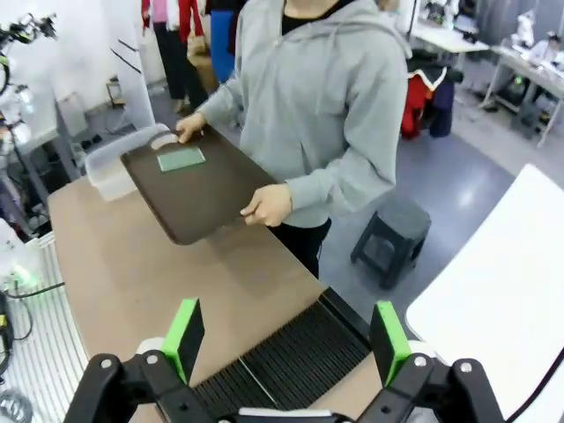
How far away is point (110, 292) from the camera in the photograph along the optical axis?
741mm

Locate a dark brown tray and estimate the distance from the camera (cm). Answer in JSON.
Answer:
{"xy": [207, 198], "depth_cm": 71.0}

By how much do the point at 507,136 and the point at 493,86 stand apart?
77.1cm

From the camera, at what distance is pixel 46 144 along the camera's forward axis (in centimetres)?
206.7

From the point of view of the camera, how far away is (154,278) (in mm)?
776

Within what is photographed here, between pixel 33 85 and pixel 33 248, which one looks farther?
pixel 33 85

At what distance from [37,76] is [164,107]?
1.492 metres

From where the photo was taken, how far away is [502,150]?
2.770 m

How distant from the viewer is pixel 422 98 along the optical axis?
2158 mm

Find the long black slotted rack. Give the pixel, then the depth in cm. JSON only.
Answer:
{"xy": [291, 353], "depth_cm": 64.2}

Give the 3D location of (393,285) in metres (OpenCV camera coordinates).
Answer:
(0.656, 0.378, 1.745)

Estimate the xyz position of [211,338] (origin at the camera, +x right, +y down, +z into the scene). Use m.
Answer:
(-0.160, 0.269, 0.677)

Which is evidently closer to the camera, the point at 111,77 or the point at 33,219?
the point at 33,219

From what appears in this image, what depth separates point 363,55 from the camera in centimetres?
53.1

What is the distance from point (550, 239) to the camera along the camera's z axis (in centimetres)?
87.7

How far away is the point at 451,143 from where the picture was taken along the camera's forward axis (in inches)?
109.07

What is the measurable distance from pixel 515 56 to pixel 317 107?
379.1 centimetres

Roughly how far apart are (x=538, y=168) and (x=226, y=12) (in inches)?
136.02

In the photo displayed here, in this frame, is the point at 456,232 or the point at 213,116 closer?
the point at 213,116
